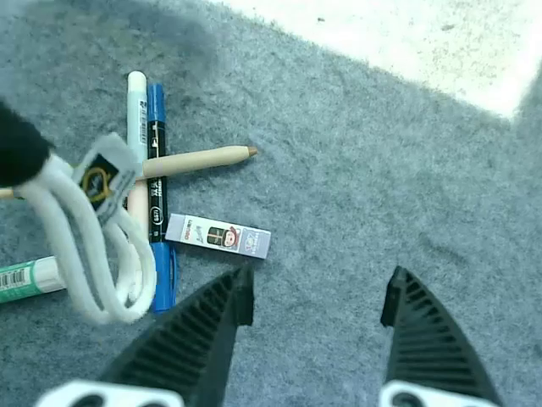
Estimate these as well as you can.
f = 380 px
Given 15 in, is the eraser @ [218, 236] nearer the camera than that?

Yes.

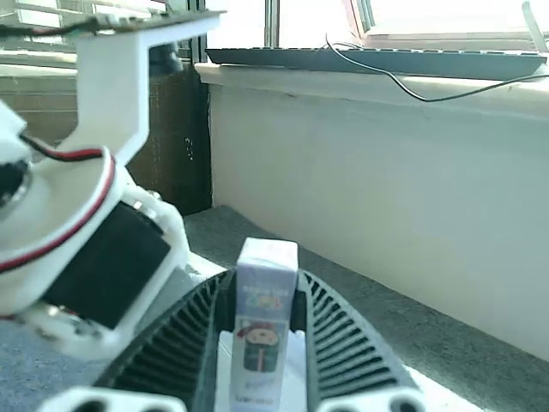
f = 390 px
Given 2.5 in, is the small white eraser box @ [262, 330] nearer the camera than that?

No.

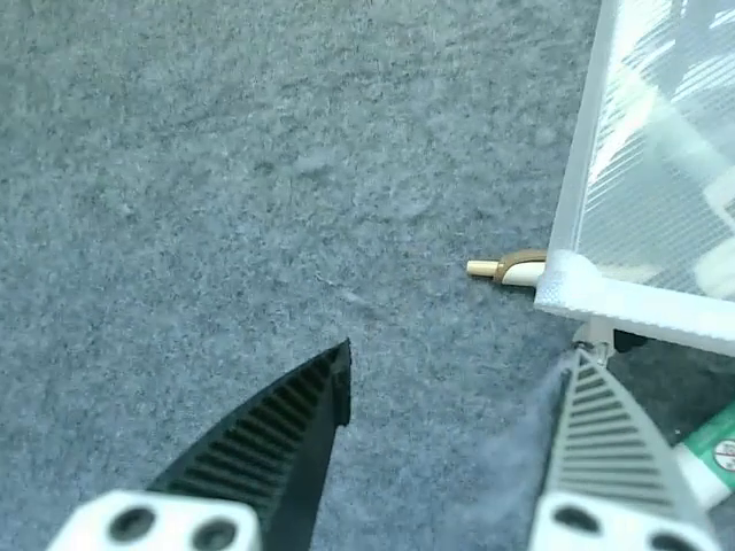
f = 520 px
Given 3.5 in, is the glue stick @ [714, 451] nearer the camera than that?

No.

